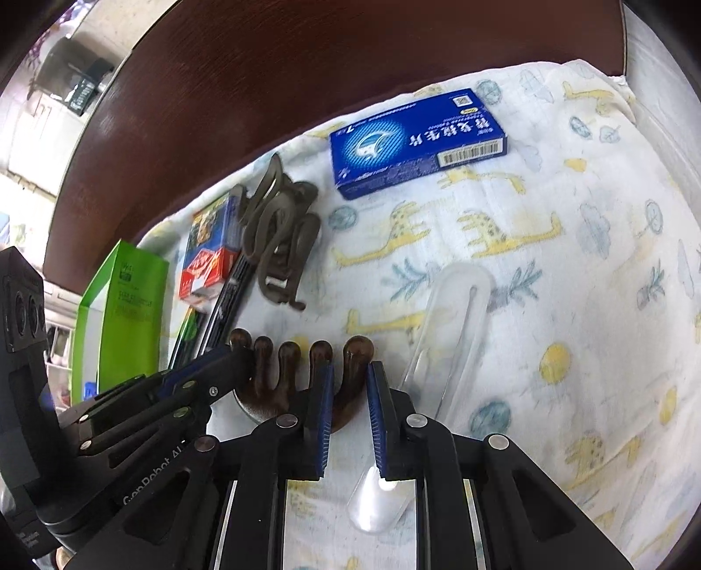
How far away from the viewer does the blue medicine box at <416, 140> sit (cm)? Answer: About 13.0 cm.
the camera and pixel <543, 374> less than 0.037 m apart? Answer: no
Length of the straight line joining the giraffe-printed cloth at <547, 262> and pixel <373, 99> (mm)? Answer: Around 151 mm.
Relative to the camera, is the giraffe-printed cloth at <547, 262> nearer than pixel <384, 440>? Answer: no
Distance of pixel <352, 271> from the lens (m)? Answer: Estimated at 0.146 m.
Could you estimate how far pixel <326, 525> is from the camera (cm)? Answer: Roughly 10.8 cm from the viewpoint.
